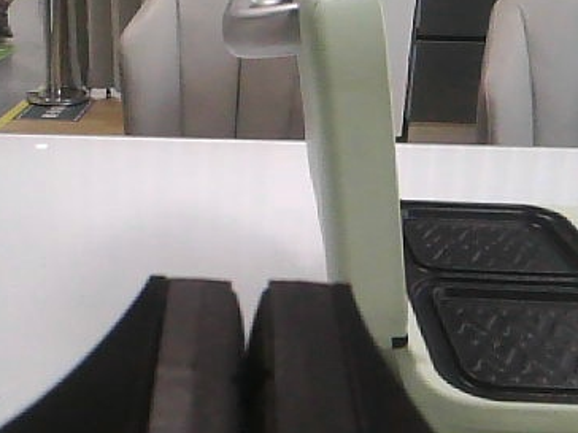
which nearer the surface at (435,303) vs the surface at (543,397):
The surface at (543,397).
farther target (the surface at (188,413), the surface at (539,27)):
The surface at (539,27).
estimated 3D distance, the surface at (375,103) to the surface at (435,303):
18 cm.
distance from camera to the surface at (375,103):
31 cm.
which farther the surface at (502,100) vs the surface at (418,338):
The surface at (502,100).
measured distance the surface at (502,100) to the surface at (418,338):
97 cm.
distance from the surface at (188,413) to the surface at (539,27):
141 cm.
